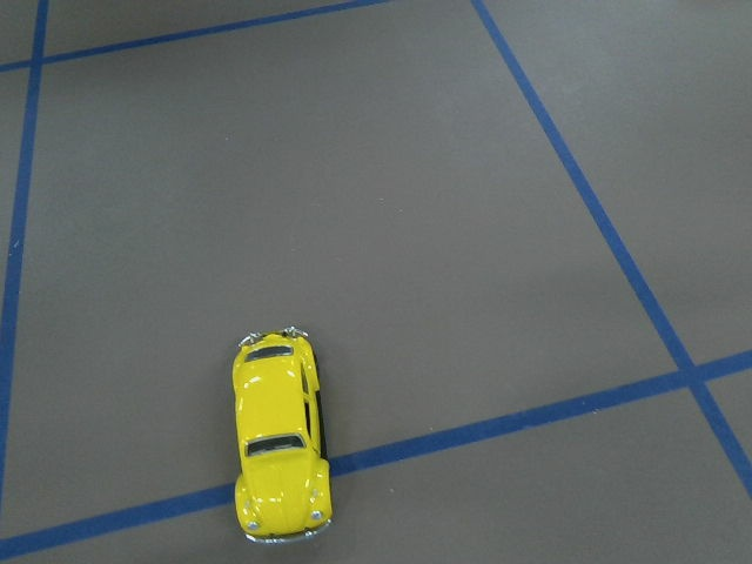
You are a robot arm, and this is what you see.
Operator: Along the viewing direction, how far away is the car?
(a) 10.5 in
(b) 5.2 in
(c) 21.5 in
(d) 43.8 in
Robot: (a) 10.5 in
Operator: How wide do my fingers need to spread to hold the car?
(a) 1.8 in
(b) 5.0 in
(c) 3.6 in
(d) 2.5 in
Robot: (a) 1.8 in
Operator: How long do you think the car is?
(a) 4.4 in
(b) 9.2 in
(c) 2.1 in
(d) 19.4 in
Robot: (a) 4.4 in
